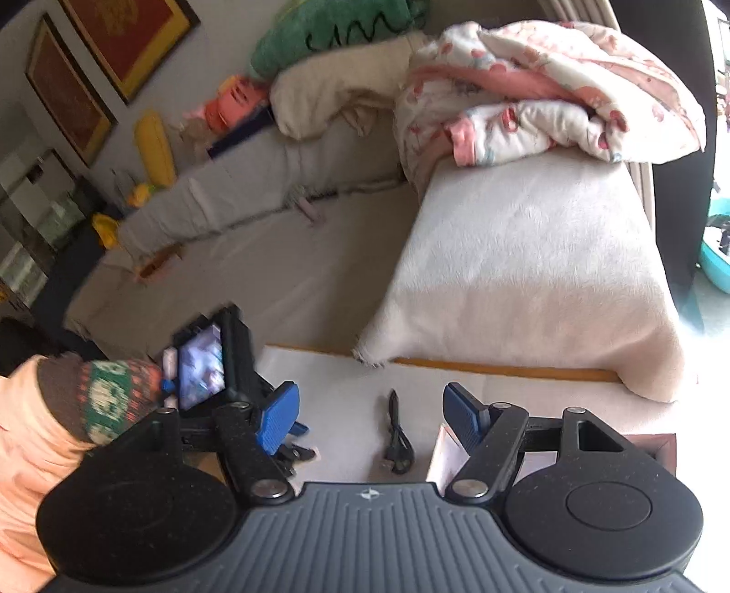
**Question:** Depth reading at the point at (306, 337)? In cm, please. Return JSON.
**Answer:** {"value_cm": 60.3}

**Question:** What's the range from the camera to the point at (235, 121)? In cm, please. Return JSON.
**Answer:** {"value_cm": 95.1}

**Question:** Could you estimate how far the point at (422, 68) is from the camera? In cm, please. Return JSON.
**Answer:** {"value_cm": 39.6}

